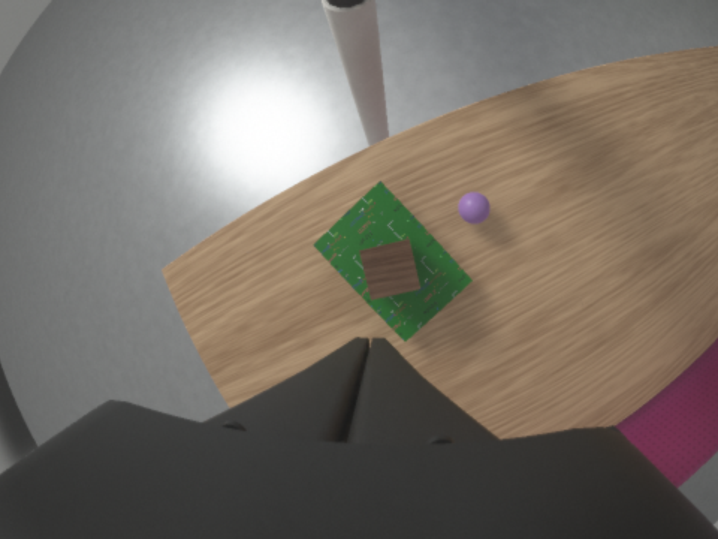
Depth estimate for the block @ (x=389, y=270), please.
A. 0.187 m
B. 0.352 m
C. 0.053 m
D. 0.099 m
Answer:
B
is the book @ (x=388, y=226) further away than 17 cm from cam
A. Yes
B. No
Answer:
A
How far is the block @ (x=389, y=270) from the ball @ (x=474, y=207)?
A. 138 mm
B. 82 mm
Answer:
A
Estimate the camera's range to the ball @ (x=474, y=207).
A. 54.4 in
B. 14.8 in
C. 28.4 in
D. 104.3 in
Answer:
B
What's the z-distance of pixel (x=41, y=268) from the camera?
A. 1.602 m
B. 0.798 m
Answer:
A
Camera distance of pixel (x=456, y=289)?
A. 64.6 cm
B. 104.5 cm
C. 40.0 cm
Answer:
C
